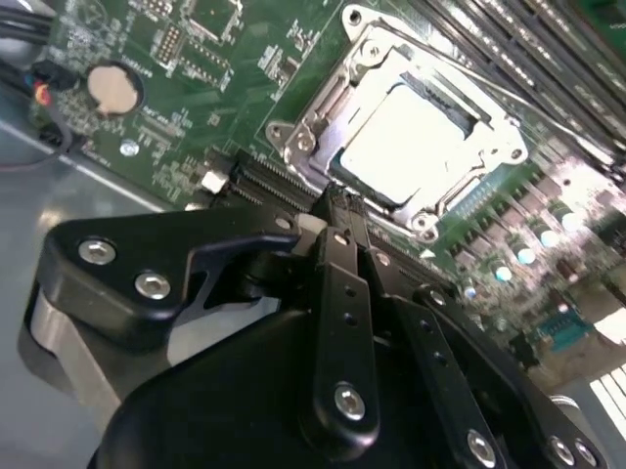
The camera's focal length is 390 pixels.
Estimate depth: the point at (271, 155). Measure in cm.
approximately 18.0 centimeters
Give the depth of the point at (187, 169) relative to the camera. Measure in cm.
approximately 18.5 centimeters
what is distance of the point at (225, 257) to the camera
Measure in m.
approximately 0.094 meters
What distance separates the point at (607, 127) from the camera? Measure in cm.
approximately 16.3 centimeters
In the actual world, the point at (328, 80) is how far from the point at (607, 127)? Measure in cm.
approximately 12.1 centimeters
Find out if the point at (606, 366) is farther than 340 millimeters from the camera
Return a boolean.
false
